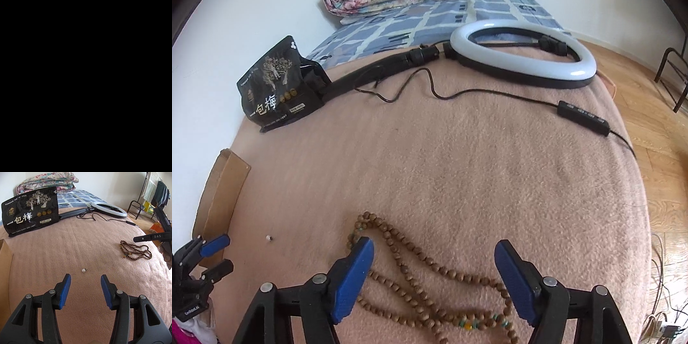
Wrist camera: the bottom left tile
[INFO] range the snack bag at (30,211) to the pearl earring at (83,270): 0.279 m
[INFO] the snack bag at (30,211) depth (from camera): 0.211 m
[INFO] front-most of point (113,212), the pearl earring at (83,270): the pearl earring at (83,270)
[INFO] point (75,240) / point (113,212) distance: 0.302 m
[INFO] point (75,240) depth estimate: 0.244 m
